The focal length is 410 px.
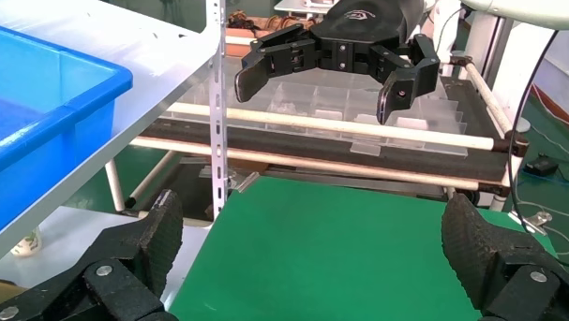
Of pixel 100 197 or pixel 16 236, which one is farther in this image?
pixel 100 197

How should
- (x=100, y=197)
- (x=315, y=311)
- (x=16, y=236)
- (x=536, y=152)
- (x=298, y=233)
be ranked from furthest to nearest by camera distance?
(x=536, y=152) > (x=100, y=197) > (x=298, y=233) > (x=315, y=311) > (x=16, y=236)

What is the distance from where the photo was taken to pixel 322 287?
0.617m

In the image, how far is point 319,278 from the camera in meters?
0.632

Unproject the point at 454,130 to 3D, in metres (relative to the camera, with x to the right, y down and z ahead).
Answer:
(0.447, -0.078, 1.070)

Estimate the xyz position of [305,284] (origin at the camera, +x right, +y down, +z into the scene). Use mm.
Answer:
(32, 193, 620)

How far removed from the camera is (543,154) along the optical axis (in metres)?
2.610

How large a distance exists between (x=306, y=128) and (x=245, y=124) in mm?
172

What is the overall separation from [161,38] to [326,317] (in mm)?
469

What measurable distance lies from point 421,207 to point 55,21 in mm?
705

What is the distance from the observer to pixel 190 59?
59.4cm

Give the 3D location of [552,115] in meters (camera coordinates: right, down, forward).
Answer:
(2.188, -0.367, 3.286)

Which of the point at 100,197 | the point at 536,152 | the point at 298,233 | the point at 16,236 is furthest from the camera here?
the point at 536,152

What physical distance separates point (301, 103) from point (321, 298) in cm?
70.8

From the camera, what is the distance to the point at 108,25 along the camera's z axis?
603mm

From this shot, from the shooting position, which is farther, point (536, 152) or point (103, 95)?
point (536, 152)

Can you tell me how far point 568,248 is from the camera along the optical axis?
1951 millimetres

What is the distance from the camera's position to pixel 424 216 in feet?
2.556

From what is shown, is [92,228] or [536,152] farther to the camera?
[536,152]

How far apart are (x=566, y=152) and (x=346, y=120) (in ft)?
8.083

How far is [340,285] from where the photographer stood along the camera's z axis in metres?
0.621

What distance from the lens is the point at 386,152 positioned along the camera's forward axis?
1.036 m

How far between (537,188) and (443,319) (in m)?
2.225
